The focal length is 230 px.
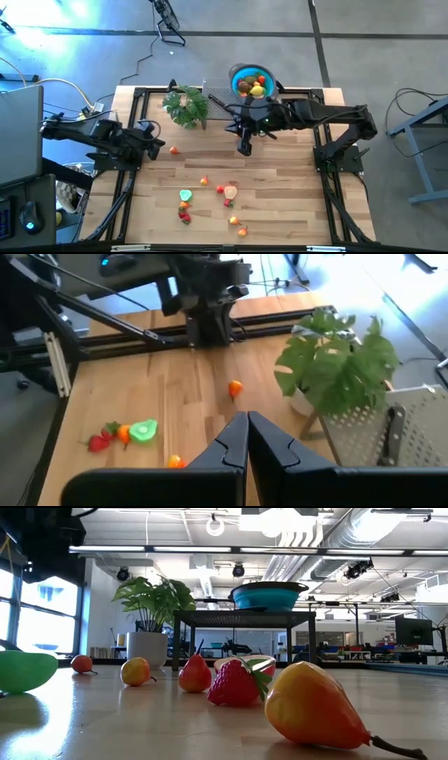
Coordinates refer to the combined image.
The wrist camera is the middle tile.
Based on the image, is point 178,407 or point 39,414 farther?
point 39,414

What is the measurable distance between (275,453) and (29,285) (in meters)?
0.563

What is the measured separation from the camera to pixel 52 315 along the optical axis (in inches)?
19.22

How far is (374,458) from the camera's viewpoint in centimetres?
30.4

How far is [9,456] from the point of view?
1.272 meters

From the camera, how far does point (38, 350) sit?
60.4 centimetres

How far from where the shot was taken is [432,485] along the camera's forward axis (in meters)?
0.034

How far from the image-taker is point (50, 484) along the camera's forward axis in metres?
0.420

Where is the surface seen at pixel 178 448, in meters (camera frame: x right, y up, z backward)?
(-0.100, -0.138, -0.458)

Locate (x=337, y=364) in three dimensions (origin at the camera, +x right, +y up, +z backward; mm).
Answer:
(152, 22, -315)

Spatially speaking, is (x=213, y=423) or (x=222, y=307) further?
(x=222, y=307)

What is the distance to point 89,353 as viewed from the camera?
588 mm

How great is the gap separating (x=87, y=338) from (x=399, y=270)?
299.4cm

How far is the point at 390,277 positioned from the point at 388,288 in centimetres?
19.4

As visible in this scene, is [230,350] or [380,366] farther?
[230,350]

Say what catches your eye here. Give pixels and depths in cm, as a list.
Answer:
- black-handled knife (392,437): 31.0 cm
- perforated rack (413,422): 33.2 cm

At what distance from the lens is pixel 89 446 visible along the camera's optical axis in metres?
0.441

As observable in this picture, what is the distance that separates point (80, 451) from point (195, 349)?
0.348 m
